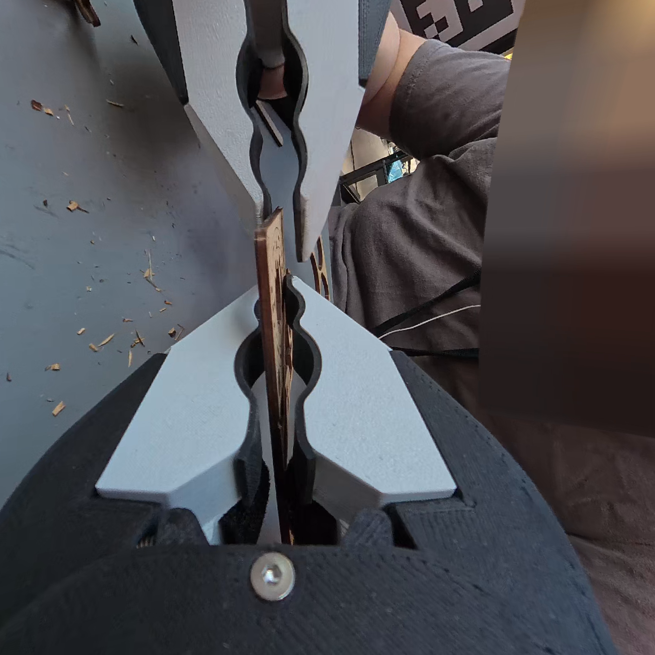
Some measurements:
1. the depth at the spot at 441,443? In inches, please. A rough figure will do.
3 in
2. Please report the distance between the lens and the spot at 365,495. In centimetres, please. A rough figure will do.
7 cm
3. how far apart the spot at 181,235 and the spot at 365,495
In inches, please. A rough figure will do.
6 in
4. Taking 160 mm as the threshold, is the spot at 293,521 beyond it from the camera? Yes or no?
no
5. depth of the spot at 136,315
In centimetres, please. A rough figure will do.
14 cm
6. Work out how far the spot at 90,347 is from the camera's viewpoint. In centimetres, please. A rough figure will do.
12 cm
